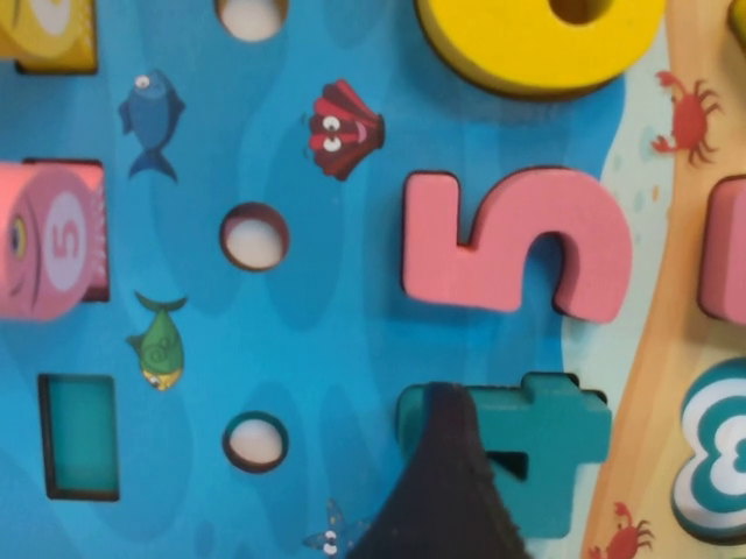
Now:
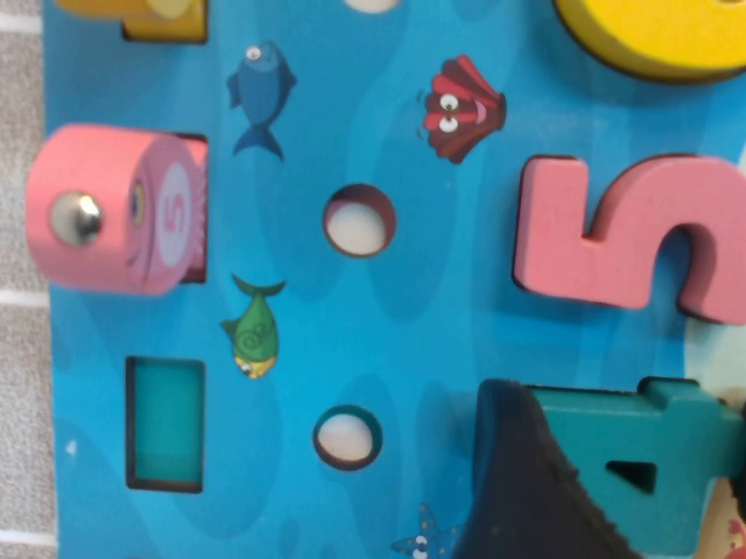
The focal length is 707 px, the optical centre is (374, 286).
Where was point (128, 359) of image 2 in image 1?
[41, 376]
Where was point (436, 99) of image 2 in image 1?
[319, 121]
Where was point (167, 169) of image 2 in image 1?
[53, 199]
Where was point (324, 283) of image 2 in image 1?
[224, 297]
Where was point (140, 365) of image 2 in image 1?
[54, 381]
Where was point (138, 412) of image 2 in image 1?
[54, 427]
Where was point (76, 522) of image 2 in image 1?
[1, 532]
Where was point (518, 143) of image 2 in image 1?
[398, 160]
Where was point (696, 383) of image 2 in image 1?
[574, 376]
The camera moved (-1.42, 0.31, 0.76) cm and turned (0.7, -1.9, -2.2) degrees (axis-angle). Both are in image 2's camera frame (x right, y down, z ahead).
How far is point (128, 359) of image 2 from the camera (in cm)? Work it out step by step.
Same point in image 1: (41, 376)
Lens distortion: small
Corrected for the turn = (41, 376) rotated by (-0.7, 1.9, 2.2) degrees = (65, 371)
Parallax in x = 65 - 128 = -63 px
Pixels from centre = 65 - 374 = -309 px
Depth = (focal length * move right - pixels from centre * move ahead) / parallax = (707 * (-1.42) - (-309) * 0.76) / (-63) = (-1003.94 - (-234.84)) / (-63) = -769.1 / (-63) = 12.2 cm
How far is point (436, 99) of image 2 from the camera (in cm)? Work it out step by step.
Same point in image 1: (319, 121)
Lens distortion: small
Corrected for the turn = (319, 121) rotated by (-0.7, 1.9, 2.2) degrees = (349, 129)
Parallax in x = 349 - 436 = -87 px
Pixels from centre = 349 - 374 = -25 px
Depth = (focal length * move right - pixels from centre * move ahead) / parallax = (707 * (-1.42) - (-25) * 0.76) / (-87) = (-1003.94 - (-19)) / (-87) = -984.94 / (-87) = 11.3 cm
